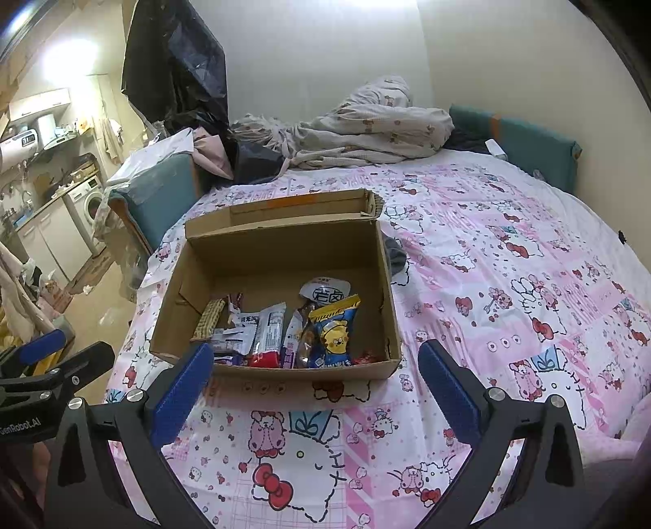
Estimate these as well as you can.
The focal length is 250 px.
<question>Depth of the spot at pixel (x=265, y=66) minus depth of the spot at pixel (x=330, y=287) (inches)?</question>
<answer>The spot at pixel (x=265, y=66) is farther by 33.8 inches.</answer>
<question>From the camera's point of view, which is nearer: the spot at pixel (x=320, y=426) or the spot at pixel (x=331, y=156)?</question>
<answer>The spot at pixel (x=320, y=426) is closest.</answer>
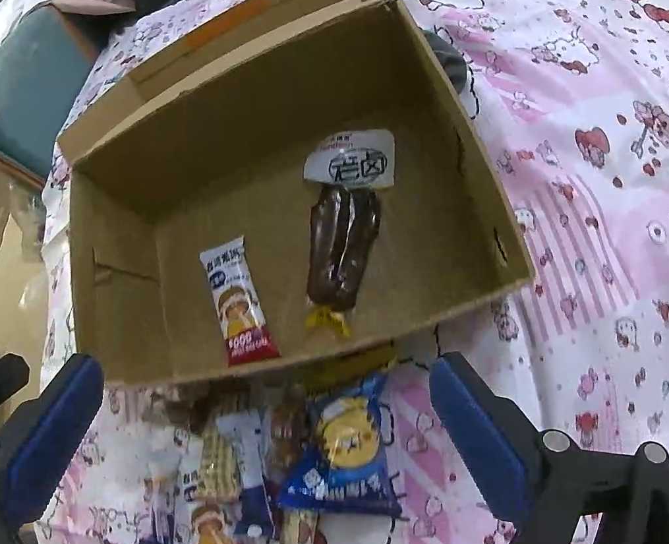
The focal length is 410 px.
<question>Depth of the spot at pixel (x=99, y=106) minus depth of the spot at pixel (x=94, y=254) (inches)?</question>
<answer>The spot at pixel (x=99, y=106) is farther by 2.1 inches.</answer>
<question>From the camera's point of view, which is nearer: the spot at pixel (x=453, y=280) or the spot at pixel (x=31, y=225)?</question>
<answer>The spot at pixel (x=453, y=280) is closest.</answer>
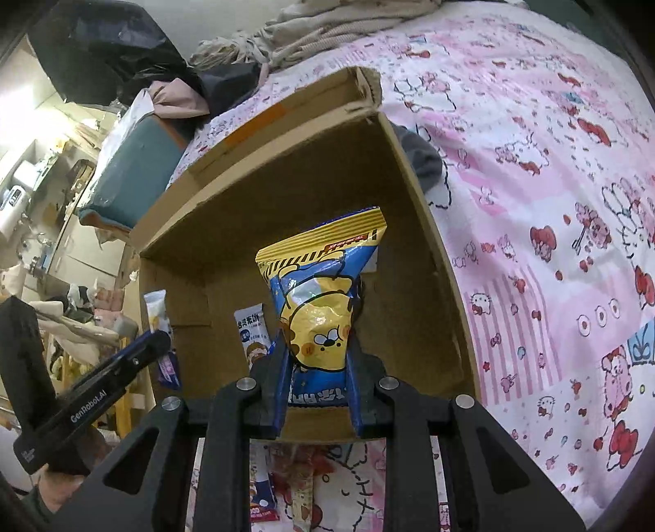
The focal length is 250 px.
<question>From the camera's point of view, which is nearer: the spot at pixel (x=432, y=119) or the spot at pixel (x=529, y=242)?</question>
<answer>The spot at pixel (x=529, y=242) is closest.</answer>
